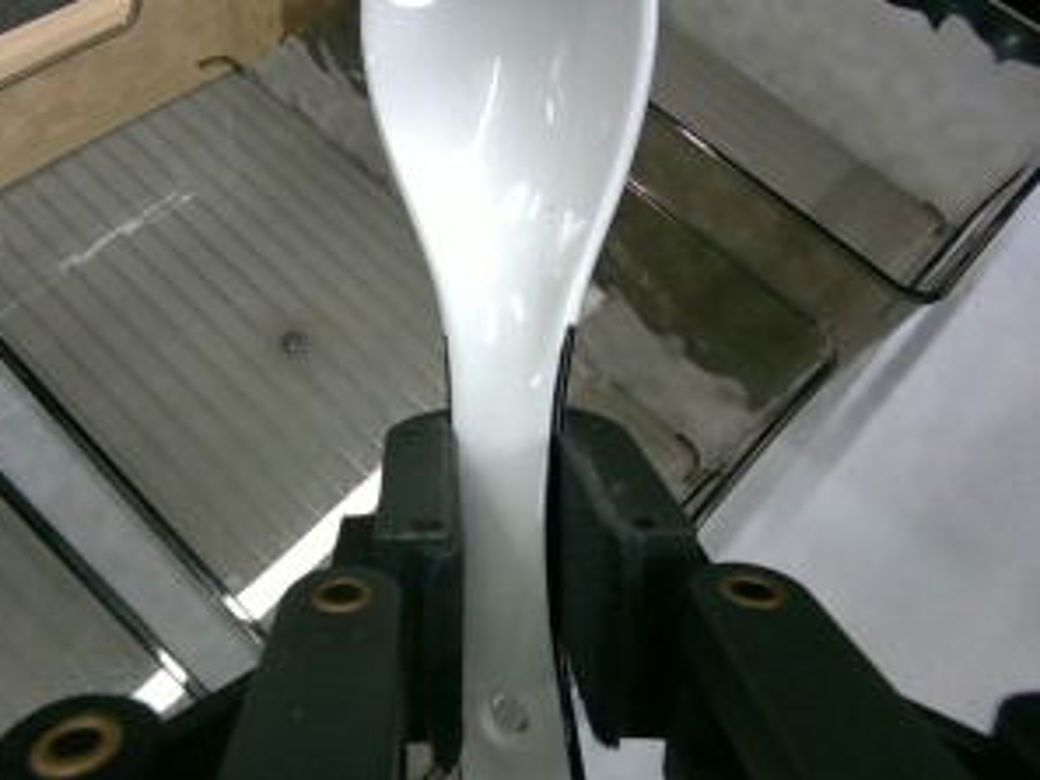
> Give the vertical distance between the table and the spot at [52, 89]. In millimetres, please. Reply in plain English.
Its height is 19 millimeters.
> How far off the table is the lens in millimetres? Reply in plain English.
It's 226 millimeters up.
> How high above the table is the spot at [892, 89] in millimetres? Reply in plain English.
Its height is 32 millimeters.
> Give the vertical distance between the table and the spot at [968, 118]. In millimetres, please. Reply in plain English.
It's 39 millimeters up.
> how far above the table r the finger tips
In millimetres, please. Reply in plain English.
I'd estimate 124 millimeters.
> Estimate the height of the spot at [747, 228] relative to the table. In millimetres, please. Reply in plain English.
It's 66 millimeters up.
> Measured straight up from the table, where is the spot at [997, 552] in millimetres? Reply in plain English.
Its height is 0 millimeters.
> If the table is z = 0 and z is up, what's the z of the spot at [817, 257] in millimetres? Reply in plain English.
It's 72 millimeters up.
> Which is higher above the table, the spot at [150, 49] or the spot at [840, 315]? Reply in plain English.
It's the spot at [840, 315].
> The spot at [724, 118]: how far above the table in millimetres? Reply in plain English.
Its height is 0 millimeters.
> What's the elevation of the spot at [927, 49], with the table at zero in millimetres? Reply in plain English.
Its height is 51 millimeters.
